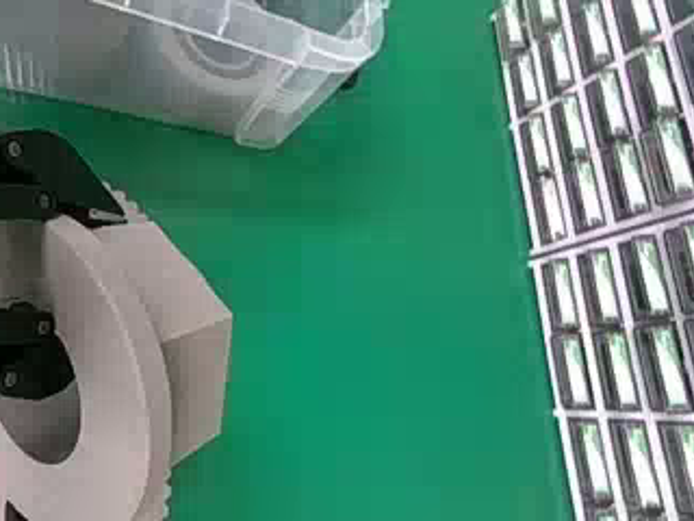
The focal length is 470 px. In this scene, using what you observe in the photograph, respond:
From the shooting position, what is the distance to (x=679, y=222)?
1.338 ft

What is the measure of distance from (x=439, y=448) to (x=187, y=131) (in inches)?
13.47

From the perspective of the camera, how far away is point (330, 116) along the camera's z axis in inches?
17.60

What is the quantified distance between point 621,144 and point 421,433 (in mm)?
334

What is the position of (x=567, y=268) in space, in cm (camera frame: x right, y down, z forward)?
(22.8, 0.8, 50.3)

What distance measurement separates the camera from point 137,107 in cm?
32.8

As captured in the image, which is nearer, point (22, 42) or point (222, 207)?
point (22, 42)

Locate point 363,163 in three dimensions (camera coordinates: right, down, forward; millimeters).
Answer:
(15, -93, 453)

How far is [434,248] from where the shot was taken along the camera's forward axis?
475mm

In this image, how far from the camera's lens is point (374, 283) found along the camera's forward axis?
42.4 centimetres

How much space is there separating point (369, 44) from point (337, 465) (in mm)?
301

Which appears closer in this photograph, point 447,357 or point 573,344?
point 447,357

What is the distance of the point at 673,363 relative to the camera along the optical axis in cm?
41.4

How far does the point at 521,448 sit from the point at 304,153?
1.158 ft

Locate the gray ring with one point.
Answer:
(116, 326)

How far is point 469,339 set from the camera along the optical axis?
18.45 inches

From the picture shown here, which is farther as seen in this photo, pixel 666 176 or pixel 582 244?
pixel 582 244

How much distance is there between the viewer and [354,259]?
1.376 feet
